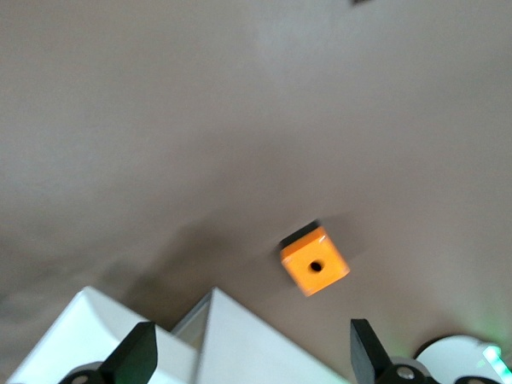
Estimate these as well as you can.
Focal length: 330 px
fingertip advance needed to reach the orange box at <311, 259>: 0.32 m.
the orange box at <311, 259> horizontal side vs hand: Right.
